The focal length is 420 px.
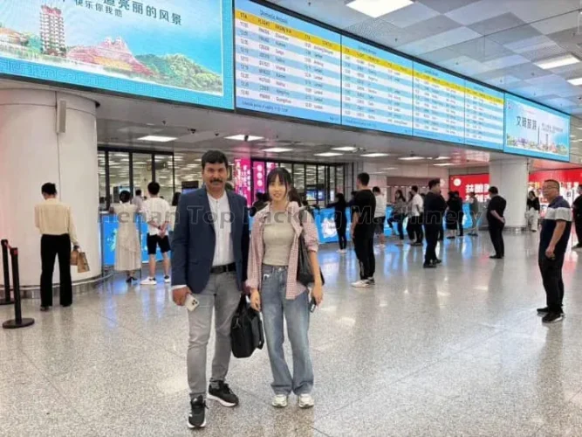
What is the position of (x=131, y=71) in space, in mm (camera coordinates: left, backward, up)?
(1943, -5148, 1789)

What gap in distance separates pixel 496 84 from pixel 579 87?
8.17 feet

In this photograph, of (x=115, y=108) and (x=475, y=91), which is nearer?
(x=115, y=108)

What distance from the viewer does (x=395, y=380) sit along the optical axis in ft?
9.57

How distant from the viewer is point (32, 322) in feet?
14.3

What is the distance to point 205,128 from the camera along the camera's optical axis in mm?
7953

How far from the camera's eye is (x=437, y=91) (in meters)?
9.18

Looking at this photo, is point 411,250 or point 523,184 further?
point 523,184

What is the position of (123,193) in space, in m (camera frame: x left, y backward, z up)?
(2.72, -6.87, 0.40)

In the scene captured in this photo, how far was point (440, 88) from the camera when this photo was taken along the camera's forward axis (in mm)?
9242

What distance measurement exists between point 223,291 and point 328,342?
1.59 meters

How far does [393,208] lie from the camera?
41.3 ft

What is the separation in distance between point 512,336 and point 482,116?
8.08 meters

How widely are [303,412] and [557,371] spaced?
1.93 metres

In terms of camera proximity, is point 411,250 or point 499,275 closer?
point 499,275

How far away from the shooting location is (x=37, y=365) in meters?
3.25

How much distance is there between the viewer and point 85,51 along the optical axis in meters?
4.86

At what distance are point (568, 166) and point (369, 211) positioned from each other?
16931 millimetres

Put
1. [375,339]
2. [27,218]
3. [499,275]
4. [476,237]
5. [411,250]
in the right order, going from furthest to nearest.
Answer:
[476,237], [411,250], [499,275], [27,218], [375,339]

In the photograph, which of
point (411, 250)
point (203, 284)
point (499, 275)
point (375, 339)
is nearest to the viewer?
point (203, 284)

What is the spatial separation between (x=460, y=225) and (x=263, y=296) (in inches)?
478

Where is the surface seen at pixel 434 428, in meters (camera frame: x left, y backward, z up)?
(-0.79, -2.31, -1.14)

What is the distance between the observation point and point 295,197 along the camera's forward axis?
2.64 m
